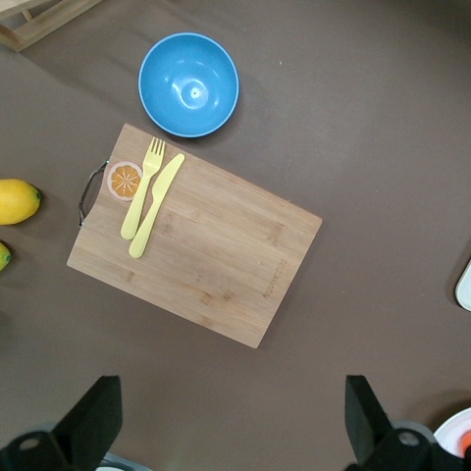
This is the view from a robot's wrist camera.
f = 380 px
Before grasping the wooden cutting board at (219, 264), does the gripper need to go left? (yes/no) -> Yes.
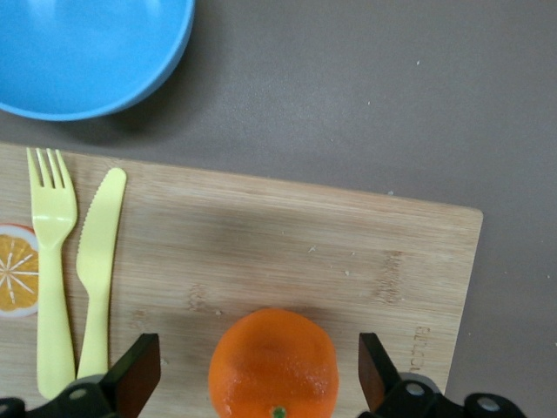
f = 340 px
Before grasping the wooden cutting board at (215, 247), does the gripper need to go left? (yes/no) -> Yes.
